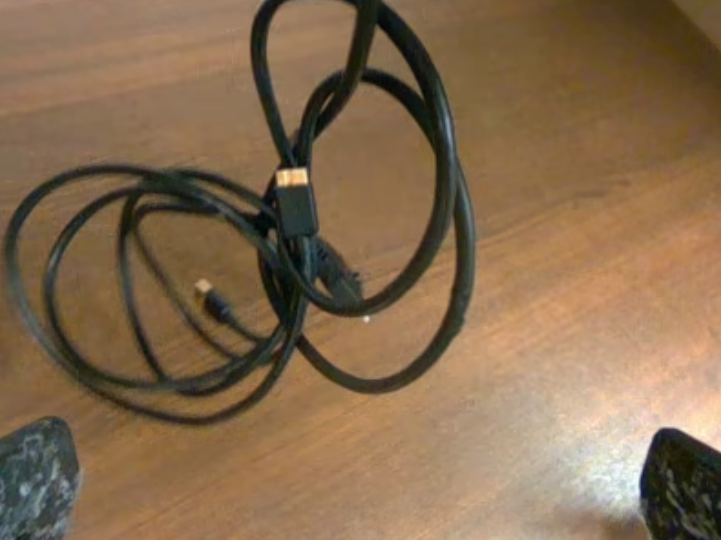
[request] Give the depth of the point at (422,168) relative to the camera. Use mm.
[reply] about 584mm
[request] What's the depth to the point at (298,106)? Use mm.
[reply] about 576mm
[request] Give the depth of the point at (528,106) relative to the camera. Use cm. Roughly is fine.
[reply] about 68cm
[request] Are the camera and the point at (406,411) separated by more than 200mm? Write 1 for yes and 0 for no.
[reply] 1
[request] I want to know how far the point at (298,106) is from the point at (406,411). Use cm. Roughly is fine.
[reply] about 31cm
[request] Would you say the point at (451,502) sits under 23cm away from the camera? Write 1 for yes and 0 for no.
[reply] 0
